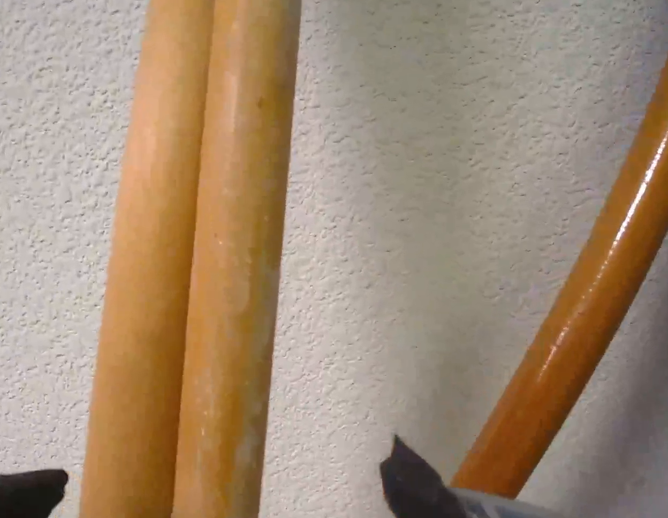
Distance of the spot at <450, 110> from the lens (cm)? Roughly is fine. 26 centimetres.
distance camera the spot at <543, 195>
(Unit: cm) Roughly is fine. 27 centimetres.
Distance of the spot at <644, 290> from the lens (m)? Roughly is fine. 0.28 metres.
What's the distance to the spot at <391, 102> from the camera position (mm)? 260 millimetres.
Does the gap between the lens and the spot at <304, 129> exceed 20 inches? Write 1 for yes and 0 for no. 0
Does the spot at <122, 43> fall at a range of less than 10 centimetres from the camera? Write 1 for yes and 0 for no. 0
